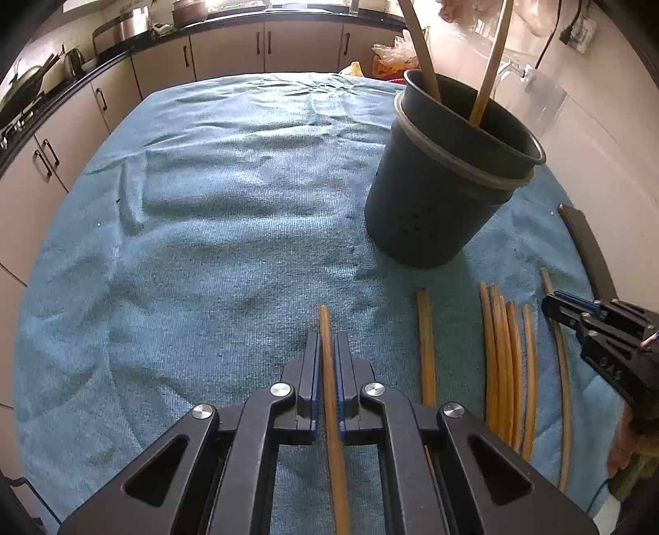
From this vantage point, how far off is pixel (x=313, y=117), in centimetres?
23.7 centimetres
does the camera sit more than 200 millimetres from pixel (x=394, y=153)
No
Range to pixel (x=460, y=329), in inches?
5.6 inches
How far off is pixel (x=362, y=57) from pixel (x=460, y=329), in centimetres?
136.4 centimetres
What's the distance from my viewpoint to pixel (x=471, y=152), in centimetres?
8.0 centimetres
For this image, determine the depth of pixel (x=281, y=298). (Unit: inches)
5.5 inches
